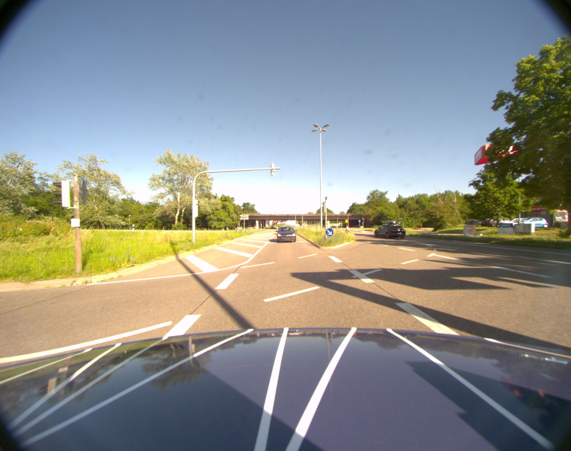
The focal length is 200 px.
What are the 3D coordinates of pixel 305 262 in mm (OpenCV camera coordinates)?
(824, 1487, 8546)

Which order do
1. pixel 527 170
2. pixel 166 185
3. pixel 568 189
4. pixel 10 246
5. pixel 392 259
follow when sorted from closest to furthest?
pixel 392 259 → pixel 10 246 → pixel 568 189 → pixel 527 170 → pixel 166 185

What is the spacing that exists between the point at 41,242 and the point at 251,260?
13.5 meters

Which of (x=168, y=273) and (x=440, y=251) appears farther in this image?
(x=440, y=251)

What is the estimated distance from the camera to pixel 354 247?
13.9 m

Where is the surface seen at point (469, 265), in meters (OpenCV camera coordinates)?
(7.03, 1.47, 7.71)

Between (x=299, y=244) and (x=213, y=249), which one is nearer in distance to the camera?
(x=213, y=249)

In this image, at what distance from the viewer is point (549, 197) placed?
662 inches

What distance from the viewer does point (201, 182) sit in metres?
40.4

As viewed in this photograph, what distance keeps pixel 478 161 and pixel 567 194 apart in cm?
2489

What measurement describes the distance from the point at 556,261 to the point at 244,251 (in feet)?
50.5

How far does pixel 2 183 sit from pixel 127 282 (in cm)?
3724

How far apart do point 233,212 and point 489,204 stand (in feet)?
170

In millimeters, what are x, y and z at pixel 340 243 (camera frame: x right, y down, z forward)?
(3880, 1104, 14392)

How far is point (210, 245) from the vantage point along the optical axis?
50.1 ft

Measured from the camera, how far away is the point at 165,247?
12326 mm

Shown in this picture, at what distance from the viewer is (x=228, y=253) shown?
12.5 metres

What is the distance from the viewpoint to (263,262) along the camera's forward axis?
895cm

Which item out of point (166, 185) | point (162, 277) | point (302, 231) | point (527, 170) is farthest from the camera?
point (166, 185)

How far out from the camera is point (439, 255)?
401 inches

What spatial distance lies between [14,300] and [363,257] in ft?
37.9

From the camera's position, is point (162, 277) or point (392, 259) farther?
point (392, 259)

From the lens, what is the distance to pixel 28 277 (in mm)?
6033
